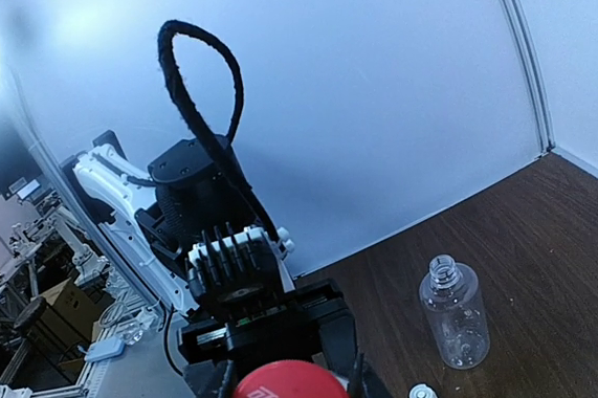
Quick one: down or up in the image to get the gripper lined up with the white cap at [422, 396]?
Down
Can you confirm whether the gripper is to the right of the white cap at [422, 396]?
No
